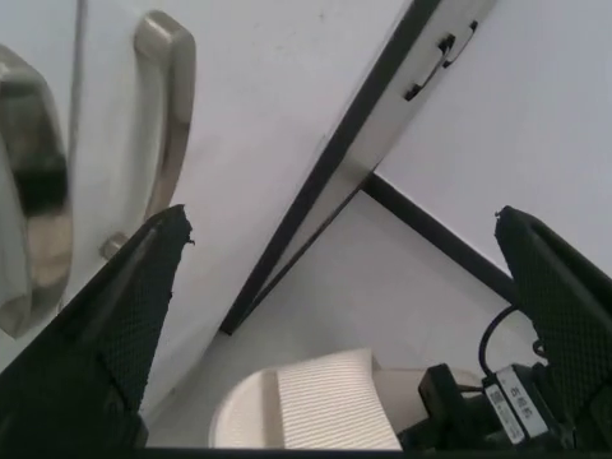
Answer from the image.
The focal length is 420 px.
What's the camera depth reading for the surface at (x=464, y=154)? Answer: 112.6 cm.
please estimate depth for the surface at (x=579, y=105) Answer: 107.4 cm.
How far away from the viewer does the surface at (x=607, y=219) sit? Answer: 111.8 cm.
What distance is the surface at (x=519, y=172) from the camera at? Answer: 119.7 cm.
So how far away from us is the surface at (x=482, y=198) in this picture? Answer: 119.7 cm.
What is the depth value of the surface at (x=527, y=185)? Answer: 119.8 cm.
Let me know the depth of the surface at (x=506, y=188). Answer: 119.7 cm.
